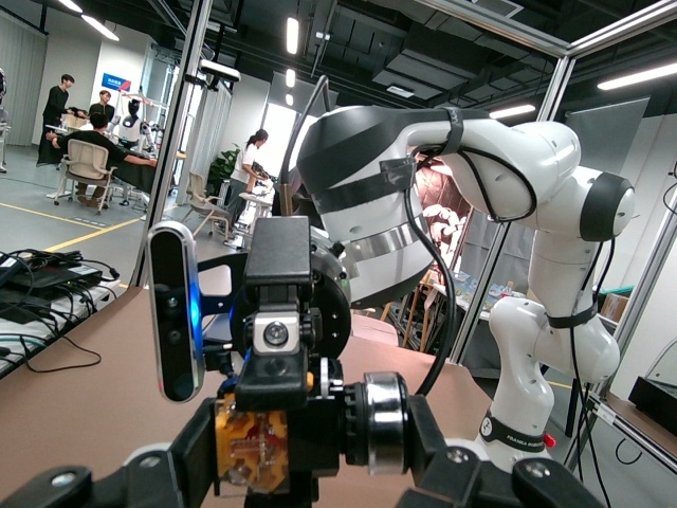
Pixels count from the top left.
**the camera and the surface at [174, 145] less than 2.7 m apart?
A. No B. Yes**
B

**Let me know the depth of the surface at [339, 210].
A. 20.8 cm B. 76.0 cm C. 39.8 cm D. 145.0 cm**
C

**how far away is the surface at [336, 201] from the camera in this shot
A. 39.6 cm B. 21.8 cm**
A

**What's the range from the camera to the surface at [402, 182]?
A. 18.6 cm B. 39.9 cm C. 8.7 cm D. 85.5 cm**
B

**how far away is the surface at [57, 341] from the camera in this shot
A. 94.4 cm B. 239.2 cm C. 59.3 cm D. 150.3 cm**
A

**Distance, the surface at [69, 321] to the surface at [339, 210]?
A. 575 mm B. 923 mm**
B

